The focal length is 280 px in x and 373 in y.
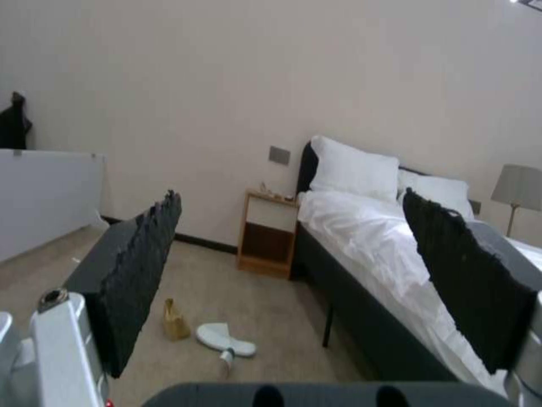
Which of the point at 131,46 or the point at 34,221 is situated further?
the point at 131,46

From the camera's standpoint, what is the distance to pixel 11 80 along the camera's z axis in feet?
6.591

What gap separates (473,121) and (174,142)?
2645 mm

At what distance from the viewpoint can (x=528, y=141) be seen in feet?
8.482

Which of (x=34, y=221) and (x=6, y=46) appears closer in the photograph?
(x=34, y=221)

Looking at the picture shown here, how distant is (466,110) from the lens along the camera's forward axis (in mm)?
2460

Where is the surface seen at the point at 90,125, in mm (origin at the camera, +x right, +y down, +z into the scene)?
(-1408, -448, 2101)

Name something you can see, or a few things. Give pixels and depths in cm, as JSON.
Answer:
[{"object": "bed", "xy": [339, 212], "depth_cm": 140.1}]

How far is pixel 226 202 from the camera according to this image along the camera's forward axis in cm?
228.8

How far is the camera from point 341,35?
225.0 cm

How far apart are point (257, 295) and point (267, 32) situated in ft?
5.035

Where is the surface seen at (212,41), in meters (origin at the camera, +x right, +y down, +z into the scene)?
(-0.471, -0.957, 2.158)

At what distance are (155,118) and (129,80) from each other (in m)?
0.287

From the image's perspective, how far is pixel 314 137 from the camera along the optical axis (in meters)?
2.247

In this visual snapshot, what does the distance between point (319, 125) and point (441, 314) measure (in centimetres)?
181.2

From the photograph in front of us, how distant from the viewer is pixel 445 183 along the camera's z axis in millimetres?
2453

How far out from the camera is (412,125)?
2.424 m
